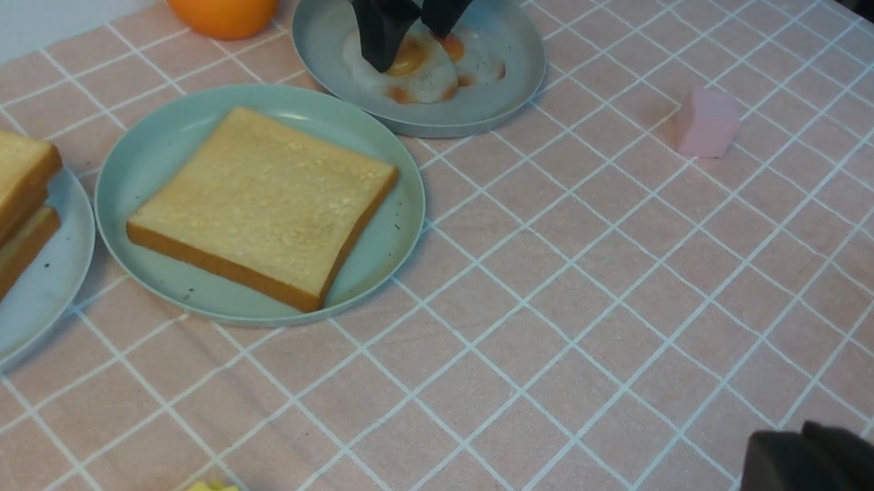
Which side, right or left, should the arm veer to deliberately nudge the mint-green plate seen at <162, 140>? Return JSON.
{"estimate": "left"}
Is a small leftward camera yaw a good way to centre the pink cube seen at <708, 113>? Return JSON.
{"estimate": "no"}
